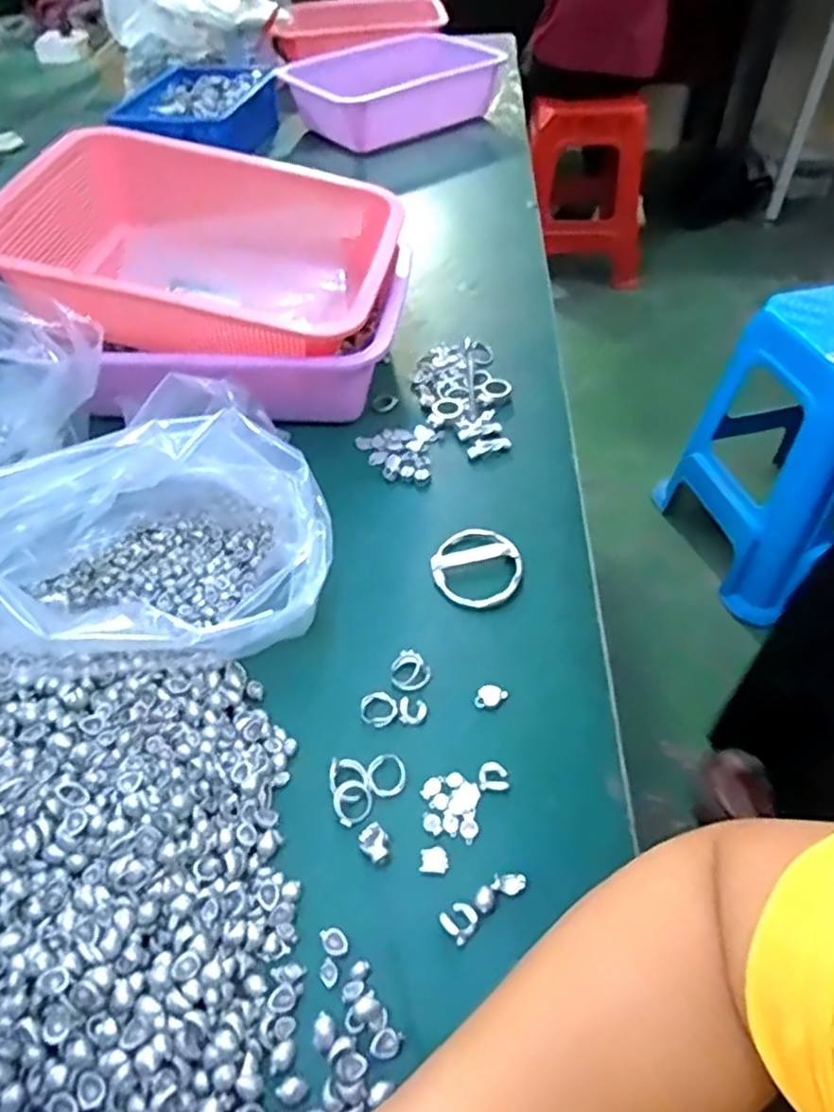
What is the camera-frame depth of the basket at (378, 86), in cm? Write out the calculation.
Edge pixels: (297, 112), (507, 58)
Actual size across the line of sight: about 33.2 cm
Size in the image = sqrt((507 - 297)^2 + (112 - 58)^2) = 217 px
Focal length: about 710 px
Depth = focal length * actual size / size in the image = 710 * 33.2 / 217 = 108.6 cm
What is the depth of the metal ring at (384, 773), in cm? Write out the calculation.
Edge pixels: (386, 754), (386, 798)
Actual size across the line of sight: about 2.4 cm
Size in the image = 798 - 754 = 44 px
Depth = focal length * actual size / size in the image = 710 * 2.4 / 44 = 38.7 cm
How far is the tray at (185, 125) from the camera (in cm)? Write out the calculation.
Edge pixels: (109, 113), (279, 125)
Actual size across the line of sight: about 24.8 cm
Size in the image = sqrt((279 - 109)^2 + (125 - 113)^2) = 170 px
Depth = focal length * actual size / size in the image = 710 * 24.8 / 170 = 103.6 cm
